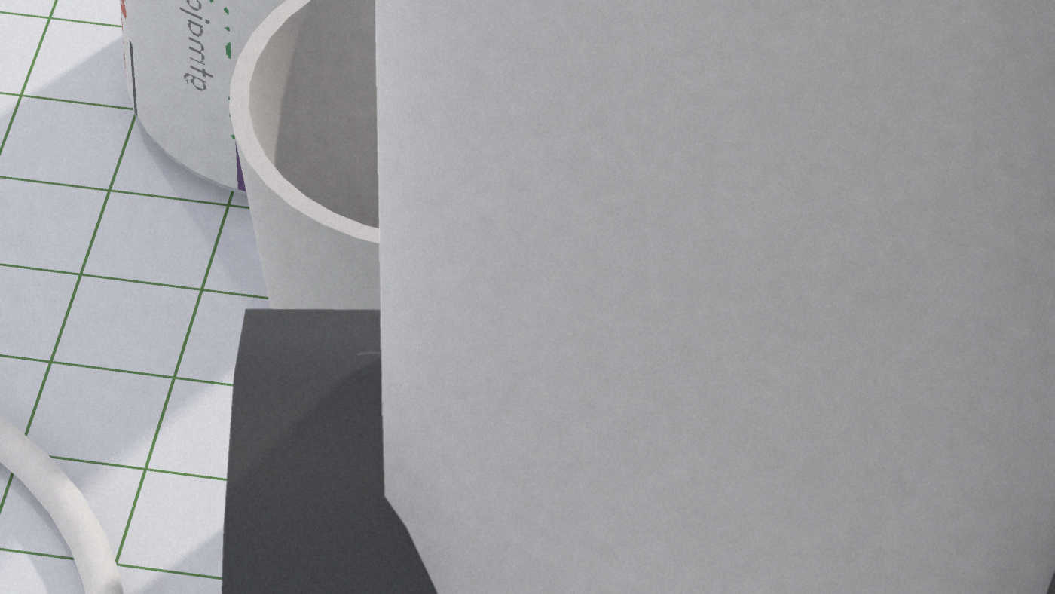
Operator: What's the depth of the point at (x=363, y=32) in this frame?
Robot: Depth: 72.0 cm.
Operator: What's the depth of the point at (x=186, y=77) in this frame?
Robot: Depth: 79.3 cm.
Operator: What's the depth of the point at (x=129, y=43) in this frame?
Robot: Depth: 80.9 cm.
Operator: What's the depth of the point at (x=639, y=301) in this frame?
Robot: Depth: 46.3 cm.
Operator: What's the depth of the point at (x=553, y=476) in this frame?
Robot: Depth: 48.5 cm.
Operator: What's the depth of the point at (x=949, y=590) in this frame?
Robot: Depth: 49.6 cm.
